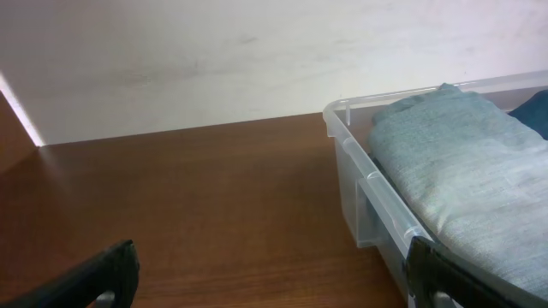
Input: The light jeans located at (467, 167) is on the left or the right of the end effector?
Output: Right.
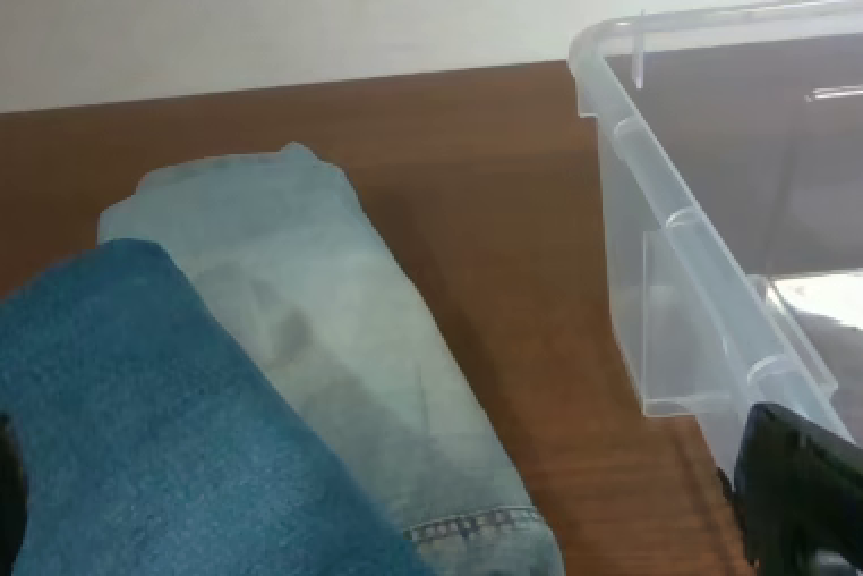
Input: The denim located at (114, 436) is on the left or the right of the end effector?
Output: Left.
